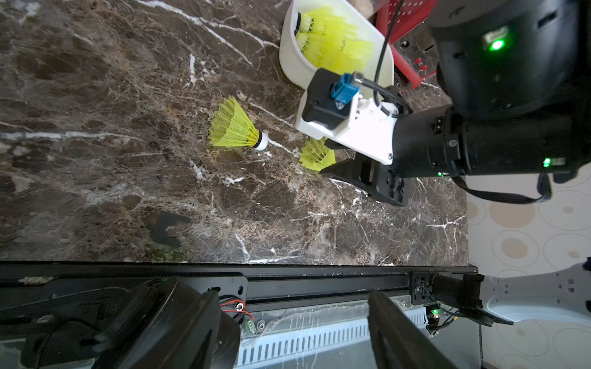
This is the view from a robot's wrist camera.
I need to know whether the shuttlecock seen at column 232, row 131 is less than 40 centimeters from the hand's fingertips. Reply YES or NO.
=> YES
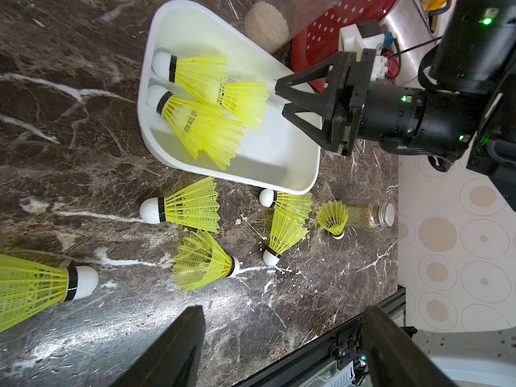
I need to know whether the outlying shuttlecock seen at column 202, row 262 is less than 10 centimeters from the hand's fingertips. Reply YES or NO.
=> NO
